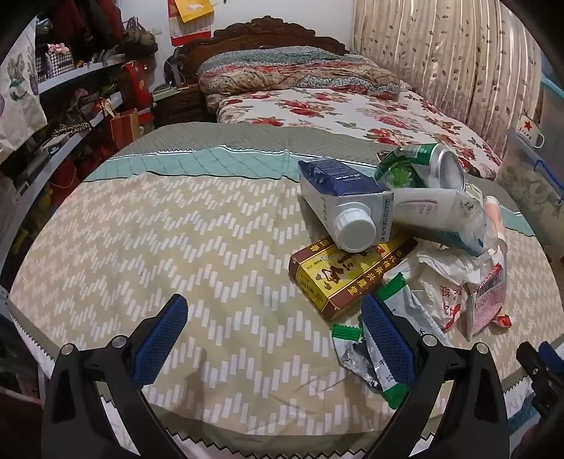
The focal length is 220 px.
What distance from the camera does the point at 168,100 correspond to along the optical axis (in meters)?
1.25

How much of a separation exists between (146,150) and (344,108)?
2.778 ft

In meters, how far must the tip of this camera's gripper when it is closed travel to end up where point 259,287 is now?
0.05

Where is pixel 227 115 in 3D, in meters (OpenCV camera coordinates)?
(-0.194, -0.477, 0.734)

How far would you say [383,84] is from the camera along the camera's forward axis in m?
1.05

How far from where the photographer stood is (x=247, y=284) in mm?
177

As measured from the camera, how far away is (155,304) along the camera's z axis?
0.521 feet

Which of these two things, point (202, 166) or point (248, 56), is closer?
point (202, 166)

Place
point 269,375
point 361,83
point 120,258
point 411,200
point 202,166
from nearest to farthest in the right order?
point 269,375, point 411,200, point 120,258, point 202,166, point 361,83

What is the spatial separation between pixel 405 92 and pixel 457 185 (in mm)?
1573

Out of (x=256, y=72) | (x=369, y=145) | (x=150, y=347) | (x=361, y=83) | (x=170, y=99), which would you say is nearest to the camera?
(x=150, y=347)

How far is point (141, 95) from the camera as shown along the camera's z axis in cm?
115.8

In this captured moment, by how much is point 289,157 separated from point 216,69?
4.521ft

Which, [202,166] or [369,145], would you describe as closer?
[202,166]

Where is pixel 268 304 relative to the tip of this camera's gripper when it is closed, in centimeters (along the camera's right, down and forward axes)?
(-0.6, 1.8, 3.6)

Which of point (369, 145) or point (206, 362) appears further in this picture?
point (369, 145)

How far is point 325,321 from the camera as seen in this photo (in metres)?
0.16

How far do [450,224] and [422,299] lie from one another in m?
0.06

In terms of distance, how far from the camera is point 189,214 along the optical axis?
0.23 meters

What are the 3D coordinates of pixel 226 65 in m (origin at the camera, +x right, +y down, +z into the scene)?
(-0.372, -1.260, 1.174)

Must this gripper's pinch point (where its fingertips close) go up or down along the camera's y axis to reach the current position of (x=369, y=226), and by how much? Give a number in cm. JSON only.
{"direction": "up", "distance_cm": 4.3}

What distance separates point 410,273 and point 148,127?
1864 mm

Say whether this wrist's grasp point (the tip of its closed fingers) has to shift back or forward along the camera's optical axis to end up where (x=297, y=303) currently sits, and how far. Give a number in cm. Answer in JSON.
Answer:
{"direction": "forward", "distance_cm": 3.7}

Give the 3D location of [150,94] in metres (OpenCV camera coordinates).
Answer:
(-1.022, -1.161, 1.238)

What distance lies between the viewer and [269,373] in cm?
13.1

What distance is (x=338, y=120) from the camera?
27.26 inches

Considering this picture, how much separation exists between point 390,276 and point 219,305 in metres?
0.14
